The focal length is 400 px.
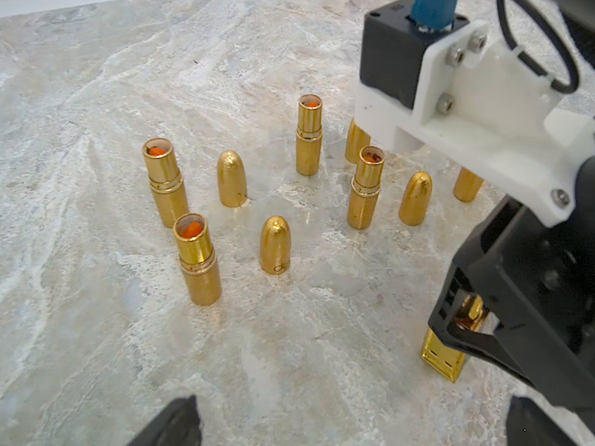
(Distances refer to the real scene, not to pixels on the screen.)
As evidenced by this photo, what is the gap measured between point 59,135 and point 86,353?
17.8 cm

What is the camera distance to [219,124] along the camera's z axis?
35.3 centimetres

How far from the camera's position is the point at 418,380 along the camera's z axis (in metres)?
0.228

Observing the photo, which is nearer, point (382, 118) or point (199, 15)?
point (382, 118)

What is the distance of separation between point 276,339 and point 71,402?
0.100 m

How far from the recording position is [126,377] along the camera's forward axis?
0.231 metres

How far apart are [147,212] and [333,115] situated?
175 millimetres

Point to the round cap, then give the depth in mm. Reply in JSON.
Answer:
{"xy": [275, 244], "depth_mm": 249}

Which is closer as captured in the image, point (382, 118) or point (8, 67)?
point (382, 118)

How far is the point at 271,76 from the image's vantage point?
398 mm

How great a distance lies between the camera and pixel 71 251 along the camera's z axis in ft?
0.909

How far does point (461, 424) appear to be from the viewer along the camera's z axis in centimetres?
21.4

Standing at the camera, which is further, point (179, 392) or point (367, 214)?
point (367, 214)

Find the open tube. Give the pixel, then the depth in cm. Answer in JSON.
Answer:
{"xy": [197, 257], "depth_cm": 22.0}

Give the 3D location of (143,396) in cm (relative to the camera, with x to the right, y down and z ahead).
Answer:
(-7.5, 8.0, 22.5)

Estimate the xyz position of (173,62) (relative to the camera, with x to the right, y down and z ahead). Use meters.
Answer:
(-0.119, -0.149, 0.405)

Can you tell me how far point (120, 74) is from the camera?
15.36 inches

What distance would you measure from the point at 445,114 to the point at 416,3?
1.59 inches

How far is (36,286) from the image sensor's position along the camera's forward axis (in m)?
0.263
